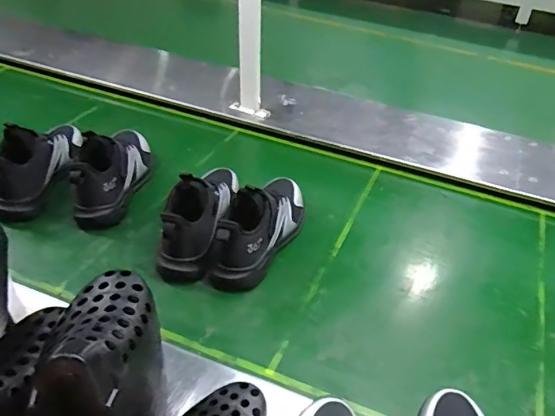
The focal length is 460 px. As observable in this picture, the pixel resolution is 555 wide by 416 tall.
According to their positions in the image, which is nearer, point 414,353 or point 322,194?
point 414,353

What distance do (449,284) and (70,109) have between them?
96.6cm

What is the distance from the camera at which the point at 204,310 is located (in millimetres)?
654

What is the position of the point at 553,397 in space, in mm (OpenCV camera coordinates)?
(362, 249, 557)

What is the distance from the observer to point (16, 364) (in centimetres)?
41.8

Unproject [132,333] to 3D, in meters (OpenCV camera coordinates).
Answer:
(-0.118, 0.103, 0.379)

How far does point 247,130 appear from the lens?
109.4 cm

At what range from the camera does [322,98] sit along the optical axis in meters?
1.19

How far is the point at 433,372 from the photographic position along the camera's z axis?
1.899 feet

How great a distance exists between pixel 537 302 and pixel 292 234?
407 millimetres

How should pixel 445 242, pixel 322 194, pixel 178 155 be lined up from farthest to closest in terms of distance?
pixel 178 155, pixel 322 194, pixel 445 242

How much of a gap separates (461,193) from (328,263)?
1.186ft

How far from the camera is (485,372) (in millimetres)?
570

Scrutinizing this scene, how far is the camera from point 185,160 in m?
1.00

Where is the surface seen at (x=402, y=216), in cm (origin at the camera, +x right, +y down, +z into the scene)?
(24.1, 1.7, 85.5)

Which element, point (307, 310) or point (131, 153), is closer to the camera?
point (307, 310)

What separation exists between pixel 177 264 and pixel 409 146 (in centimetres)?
59.8

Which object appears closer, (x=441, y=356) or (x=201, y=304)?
(x=441, y=356)

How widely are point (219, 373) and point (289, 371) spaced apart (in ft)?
0.32

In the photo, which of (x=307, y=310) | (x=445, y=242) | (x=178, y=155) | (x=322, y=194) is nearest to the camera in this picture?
(x=307, y=310)

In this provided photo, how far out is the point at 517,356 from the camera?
0.59 metres

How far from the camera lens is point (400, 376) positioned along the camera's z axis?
584 mm

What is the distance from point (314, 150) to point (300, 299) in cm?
45.4
